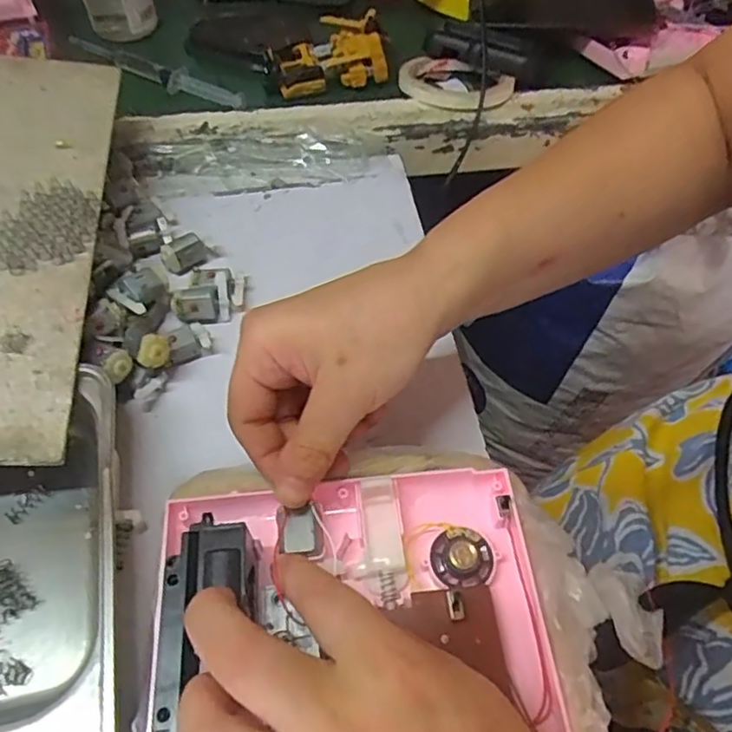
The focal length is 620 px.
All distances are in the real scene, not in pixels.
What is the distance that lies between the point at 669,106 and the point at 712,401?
21.6 cm

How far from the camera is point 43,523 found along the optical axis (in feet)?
1.055

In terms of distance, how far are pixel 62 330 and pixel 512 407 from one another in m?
0.614

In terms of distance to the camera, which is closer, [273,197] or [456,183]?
[273,197]

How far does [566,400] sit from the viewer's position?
762 millimetres

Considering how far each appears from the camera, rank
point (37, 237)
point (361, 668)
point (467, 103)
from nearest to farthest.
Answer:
point (361, 668), point (37, 237), point (467, 103)

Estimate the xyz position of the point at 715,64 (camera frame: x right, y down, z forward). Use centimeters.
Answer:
(18.0, -15.6, 32.2)

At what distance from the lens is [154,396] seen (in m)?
0.370

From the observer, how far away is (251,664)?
0.632 feet

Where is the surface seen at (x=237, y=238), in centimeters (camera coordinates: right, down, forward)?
(-9.4, -9.3, 45.5)

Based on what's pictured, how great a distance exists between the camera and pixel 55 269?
35.5cm

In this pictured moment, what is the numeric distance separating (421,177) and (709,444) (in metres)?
0.303

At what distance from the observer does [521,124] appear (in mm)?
520

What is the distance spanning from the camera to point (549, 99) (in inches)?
21.13

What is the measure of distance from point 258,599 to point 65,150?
11.99 inches

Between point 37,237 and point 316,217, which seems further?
point 316,217

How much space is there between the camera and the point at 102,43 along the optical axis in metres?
0.587

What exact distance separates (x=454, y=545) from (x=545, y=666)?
61mm

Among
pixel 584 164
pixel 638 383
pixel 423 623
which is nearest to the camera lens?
pixel 423 623

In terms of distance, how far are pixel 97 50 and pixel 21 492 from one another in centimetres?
44.4

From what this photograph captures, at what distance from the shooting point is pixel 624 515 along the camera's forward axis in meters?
0.392

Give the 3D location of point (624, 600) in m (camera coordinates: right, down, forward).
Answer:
(0.113, 0.103, 0.273)

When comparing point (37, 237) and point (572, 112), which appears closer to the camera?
point (37, 237)
